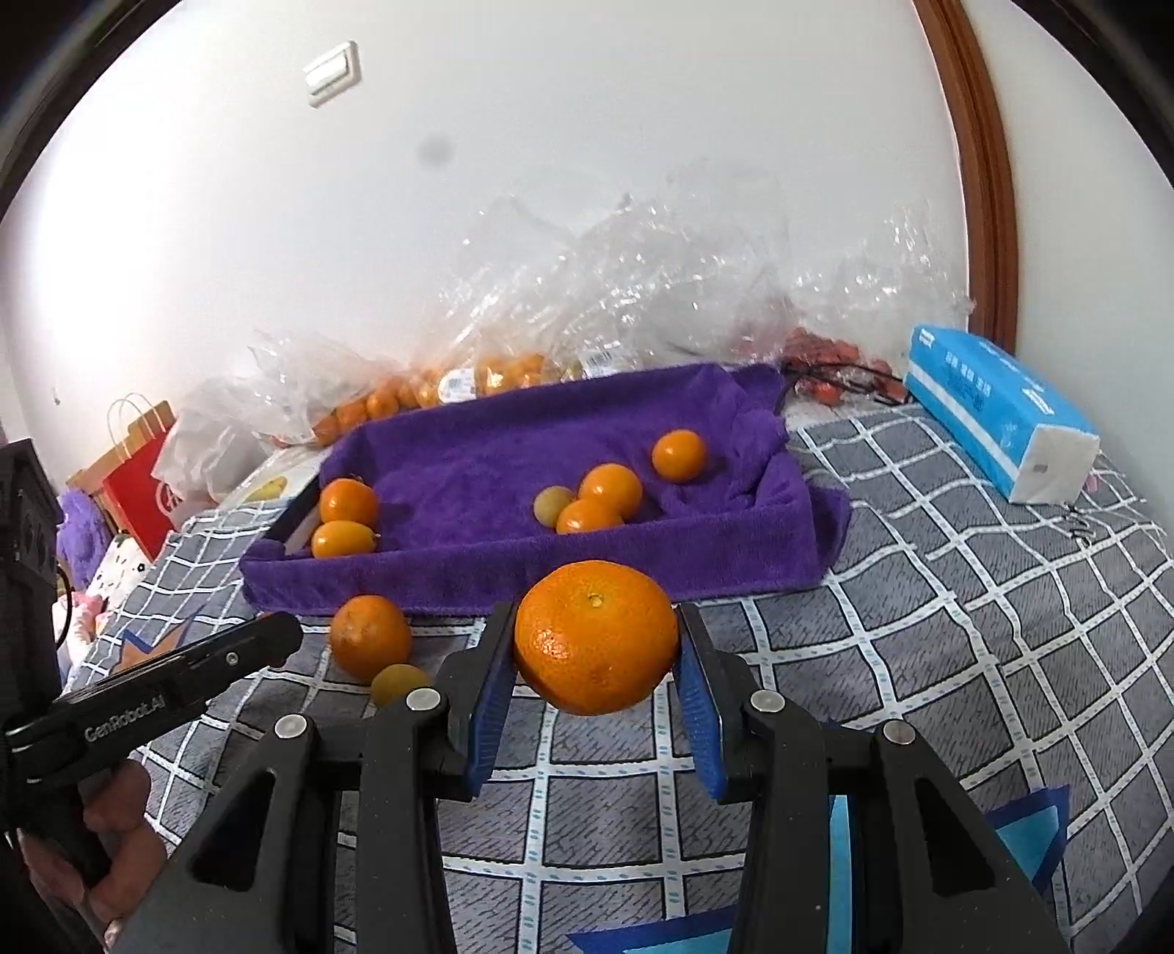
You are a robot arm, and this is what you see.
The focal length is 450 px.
1. open gripper how much for the large orange at 596,637, in centimetres? No need to be exact.
About 4 cm
2. Is it the yellow-green fruit at 397,680 or the large orange at 596,637 that's closer to the camera?
The large orange
3. Measure how far the large orange at 596,637 and the yellow-green fruit at 397,680 are from each other. Use centimetres. No need to be exact.
About 11 cm
